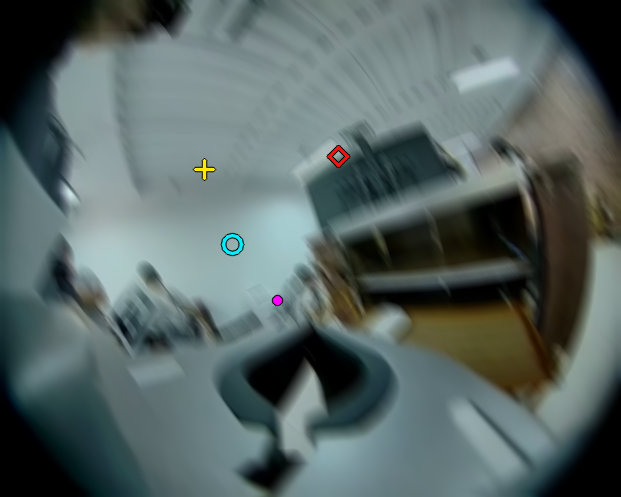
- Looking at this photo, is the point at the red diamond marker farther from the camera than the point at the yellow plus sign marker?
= Yep
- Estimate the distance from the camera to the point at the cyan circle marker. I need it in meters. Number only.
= 2.44
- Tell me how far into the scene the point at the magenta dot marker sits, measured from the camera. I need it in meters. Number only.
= 2.15
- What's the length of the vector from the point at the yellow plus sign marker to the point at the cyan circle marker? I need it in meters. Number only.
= 1.46
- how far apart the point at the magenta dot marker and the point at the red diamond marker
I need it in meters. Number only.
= 3.21
